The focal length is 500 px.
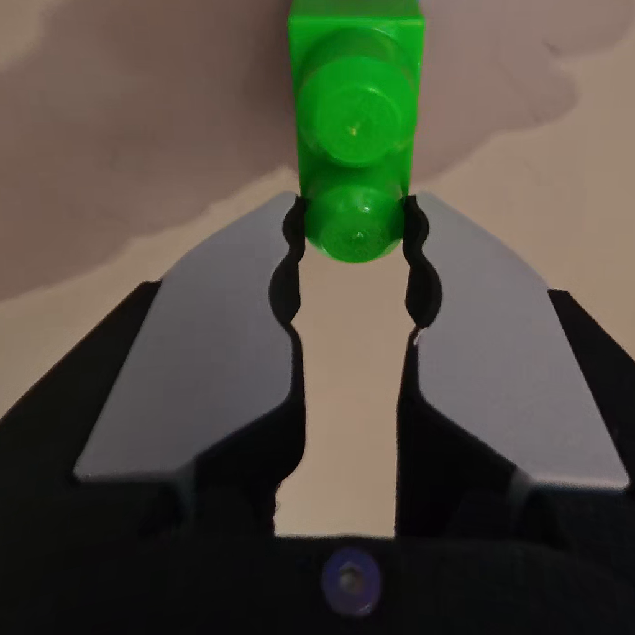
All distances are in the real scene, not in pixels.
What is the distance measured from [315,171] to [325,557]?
0.324ft

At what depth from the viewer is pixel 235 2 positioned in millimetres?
159

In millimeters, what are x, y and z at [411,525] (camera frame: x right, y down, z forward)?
(19, 38, 102)

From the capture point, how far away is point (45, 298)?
0.283 meters

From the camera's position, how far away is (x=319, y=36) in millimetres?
103

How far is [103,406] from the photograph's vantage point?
0.076 metres

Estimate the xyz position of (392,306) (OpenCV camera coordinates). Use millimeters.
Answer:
(42, -8, 273)

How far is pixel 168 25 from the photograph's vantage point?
6.59 inches

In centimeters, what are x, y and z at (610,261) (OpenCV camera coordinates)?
(14.8, -2.9, 23.8)

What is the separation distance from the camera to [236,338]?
85 mm

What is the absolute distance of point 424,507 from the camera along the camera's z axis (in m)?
0.093

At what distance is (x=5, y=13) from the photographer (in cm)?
16.8

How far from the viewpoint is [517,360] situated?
7.9cm
